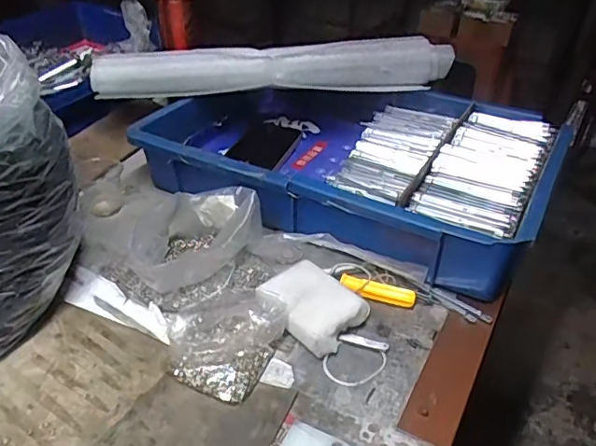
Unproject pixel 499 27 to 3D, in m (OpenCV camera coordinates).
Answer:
(0.545, -0.530, 1.468)

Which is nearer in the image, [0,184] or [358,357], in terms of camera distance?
[0,184]

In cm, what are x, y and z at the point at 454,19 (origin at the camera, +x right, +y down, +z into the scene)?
(41.7, -54.4, 144.5)

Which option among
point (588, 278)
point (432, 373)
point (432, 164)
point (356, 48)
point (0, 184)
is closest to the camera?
point (0, 184)

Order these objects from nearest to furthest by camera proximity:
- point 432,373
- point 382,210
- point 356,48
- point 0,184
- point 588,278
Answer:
1. point 0,184
2. point 432,373
3. point 382,210
4. point 356,48
5. point 588,278

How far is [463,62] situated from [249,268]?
1.422 m

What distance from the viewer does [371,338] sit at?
455mm

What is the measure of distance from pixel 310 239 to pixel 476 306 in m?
0.162

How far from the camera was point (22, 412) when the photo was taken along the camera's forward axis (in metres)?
0.393

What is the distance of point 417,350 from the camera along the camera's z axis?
0.445 metres

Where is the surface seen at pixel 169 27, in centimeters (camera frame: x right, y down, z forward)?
(-16.9, -25.7, 71.2)

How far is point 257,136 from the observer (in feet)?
2.449

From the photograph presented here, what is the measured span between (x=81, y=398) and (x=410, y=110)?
19.58 inches

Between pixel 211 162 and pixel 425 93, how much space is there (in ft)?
0.946

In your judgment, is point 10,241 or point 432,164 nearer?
point 10,241

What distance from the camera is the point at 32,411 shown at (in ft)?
1.291

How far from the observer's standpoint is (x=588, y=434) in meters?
1.082

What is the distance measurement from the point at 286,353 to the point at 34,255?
0.693 ft

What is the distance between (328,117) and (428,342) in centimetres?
39.9

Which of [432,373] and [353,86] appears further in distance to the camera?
[353,86]

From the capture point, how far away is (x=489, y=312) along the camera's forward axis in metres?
0.473

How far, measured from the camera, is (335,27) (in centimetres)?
221.6

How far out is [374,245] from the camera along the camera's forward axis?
0.510 metres
